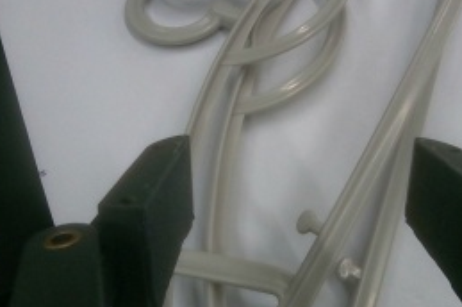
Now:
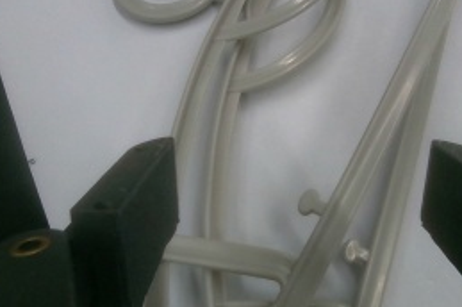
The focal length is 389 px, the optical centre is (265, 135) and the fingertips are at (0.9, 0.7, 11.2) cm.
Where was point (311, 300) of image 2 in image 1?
out of view
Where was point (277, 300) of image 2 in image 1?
out of view
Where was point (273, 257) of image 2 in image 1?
[272, 273]
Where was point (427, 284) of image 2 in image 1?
[415, 302]
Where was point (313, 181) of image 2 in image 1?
[310, 202]
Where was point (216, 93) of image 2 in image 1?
[221, 114]
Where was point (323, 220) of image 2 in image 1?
[321, 236]
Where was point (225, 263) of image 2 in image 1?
[226, 276]
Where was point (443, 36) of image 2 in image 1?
[436, 68]
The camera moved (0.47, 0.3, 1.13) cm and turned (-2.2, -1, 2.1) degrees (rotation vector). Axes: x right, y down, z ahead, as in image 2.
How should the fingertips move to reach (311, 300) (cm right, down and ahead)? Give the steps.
Same point in image 1: out of view, so can't triangulate
Depth by eye ≈ 15.2 cm
Right of the camera = (x - centre x) × depth / focal length = (311 - 265) × 15.2 / 389 = 1.8 cm
Down from the camera = (y - centre y) × depth / focal length = (300 - 135) × 15.2 / 389 = 6.4 cm
Offset = (right, down, depth) - fingertips = (1.8, 6.4, 15.2) - (0.9, 0.7, 11.2) = (0.9, 5.7, 4.0) cm
Between the fingers? no
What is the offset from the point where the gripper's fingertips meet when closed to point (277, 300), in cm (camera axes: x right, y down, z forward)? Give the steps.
Same point in image 1: out of view, so can't triangulate
Depth by eye ≈ 15.0 cm
Right of the camera = (x - centre x) × depth / focal length = (277 - 265) × 15.0 / 389 = 0.5 cm
Down from the camera = (y - centre y) × depth / focal length = (300 - 135) × 15.0 / 389 = 6.4 cm
Offset = (right, down, depth) - fingertips = (0.5, 6.4, 15.0) - (0.9, 0.7, 11.2) = (-0.4, 5.7, 3.8) cm
Between the fingers? no
